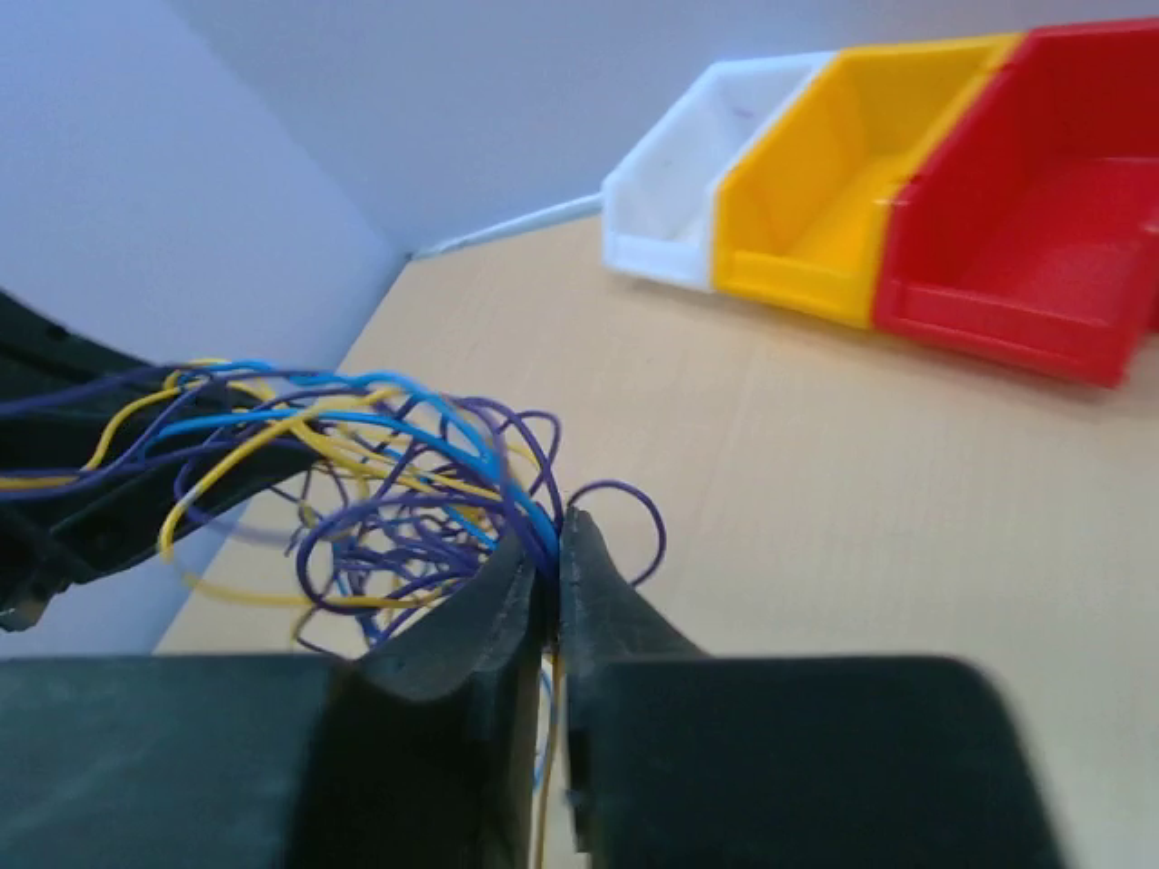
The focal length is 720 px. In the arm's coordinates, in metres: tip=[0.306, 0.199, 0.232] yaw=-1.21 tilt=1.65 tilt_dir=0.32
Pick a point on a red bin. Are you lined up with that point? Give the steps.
Red bin: pixel (1020, 257)
Going straight down, the gripper lands at: (847, 821)
Error right in the image ~ 0.169 m
Error up in the image ~ 0.255 m
Image right, in the arm's axes = (cos(yaw), sin(yaw)) = (cos(-1.21), sin(-1.21)) = (0.353, -0.936)
Image up, in the arm's axes = (-sin(yaw), cos(yaw)) = (0.936, 0.353)
Move = error right * image right + error up * image up = 0.169 * (0.353, -0.936) + 0.255 * (0.936, 0.353) = (0.298, -0.068) m
Goal = tip + move = (0.306, 0.199) + (0.298, -0.068) = (0.604, 0.131) m
Length of the move = sqrt(0.298**2 + (-0.068)**2) = 0.306 m
Lined up (within 0.02 m)? 0.306 >= 0.02, so no
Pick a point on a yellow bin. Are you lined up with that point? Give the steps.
Yellow bin: pixel (803, 203)
Going straight down, the gripper lands at: (847, 821)
Error right in the image ~ 0.078 m (as if seen from straight overhead; perspective puts the point's pixel left of the landing spot)
Error up in the image ~ 0.366 m
Image right, in the arm's axes = (cos(yaw), sin(yaw)) = (cos(-1.21), sin(-1.21)) = (0.353, -0.936)
Image up, in the arm's axes = (-sin(yaw), cos(yaw)) = (0.936, 0.353)
Move = error right * image right + error up * image up = 0.078 * (0.353, -0.936) + 0.366 * (0.936, 0.353) = (0.370, 0.056) m
Goal = tip + move = (0.306, 0.199) + (0.370, 0.056) = (0.676, 0.255) m
Length of the move = sqrt(0.370**2 + 0.056**2) = 0.374 m
Lined up (within 0.02 m)? 0.374 >= 0.02, so no
